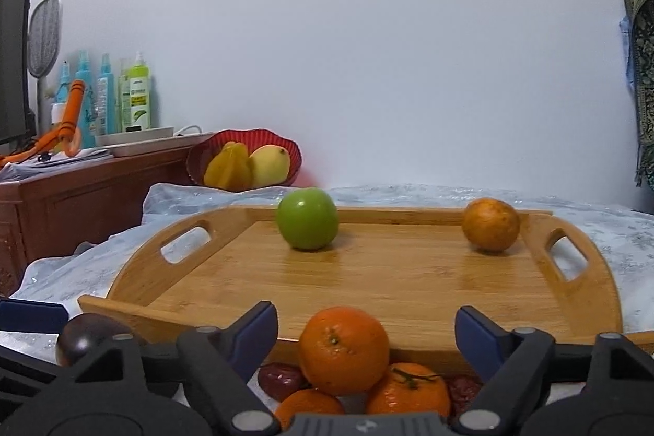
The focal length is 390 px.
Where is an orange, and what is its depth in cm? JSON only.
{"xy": [491, 225], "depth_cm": 31.9}
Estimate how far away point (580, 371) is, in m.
0.083
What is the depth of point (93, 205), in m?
0.478
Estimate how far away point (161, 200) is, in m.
0.544
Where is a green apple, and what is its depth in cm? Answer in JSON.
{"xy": [307, 218], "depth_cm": 34.7}
